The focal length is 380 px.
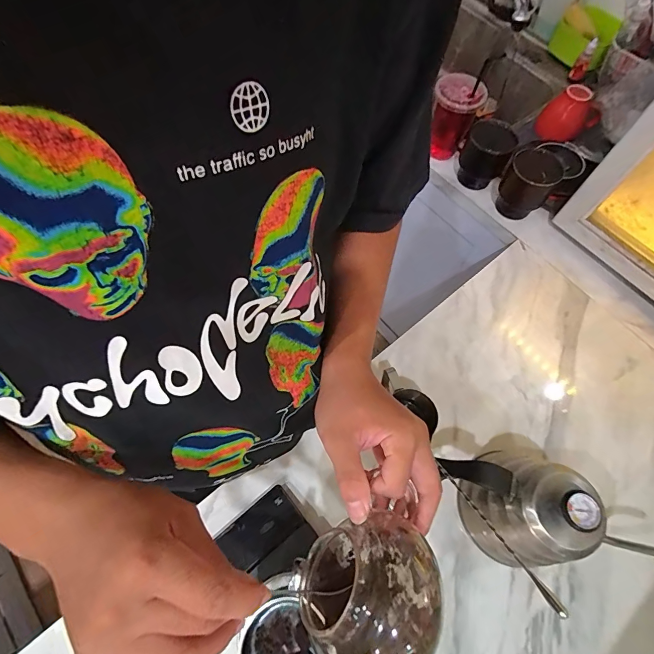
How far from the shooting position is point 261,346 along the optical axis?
0.289 meters

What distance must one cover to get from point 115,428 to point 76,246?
5.61 inches

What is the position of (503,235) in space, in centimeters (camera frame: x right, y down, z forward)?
(32.4, -16.8, 69.2)

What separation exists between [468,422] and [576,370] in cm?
18.6

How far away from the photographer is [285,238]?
21.9 cm

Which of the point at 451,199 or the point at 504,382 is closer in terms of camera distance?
the point at 504,382

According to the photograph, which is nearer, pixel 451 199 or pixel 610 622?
pixel 610 622

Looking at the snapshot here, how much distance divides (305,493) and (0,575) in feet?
3.753

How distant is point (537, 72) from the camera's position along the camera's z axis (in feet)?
2.925

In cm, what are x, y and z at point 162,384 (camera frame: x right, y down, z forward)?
(-10.1, 3.5, 23.1)

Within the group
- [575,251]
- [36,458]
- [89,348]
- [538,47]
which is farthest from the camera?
[538,47]

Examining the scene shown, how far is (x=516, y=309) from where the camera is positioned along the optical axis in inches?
23.89

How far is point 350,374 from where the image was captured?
327 mm

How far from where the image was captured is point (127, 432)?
0.267 meters

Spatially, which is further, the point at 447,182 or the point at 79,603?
the point at 447,182

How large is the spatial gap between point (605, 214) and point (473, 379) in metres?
0.338

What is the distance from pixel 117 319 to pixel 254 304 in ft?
0.278

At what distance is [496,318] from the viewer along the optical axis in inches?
23.72

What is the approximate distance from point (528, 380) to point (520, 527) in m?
0.235

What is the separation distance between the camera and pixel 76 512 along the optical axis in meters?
0.223

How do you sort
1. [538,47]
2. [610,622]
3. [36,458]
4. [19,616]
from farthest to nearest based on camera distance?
[19,616], [538,47], [610,622], [36,458]

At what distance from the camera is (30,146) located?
140 millimetres

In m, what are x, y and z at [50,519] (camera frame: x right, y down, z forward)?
(-0.167, 0.116, 0.228)
